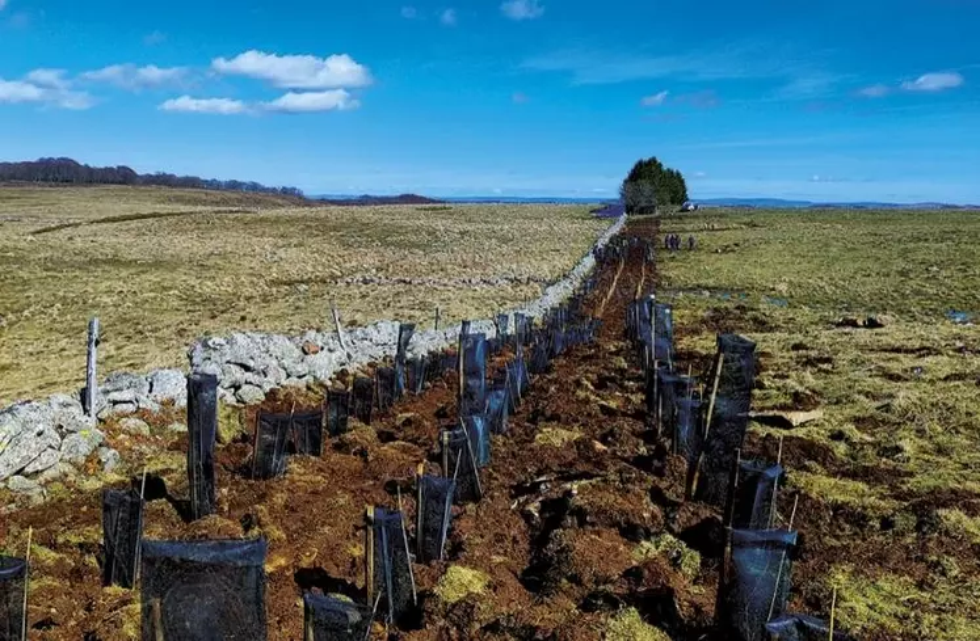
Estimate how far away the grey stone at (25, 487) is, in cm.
698.0
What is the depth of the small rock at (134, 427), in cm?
864.8
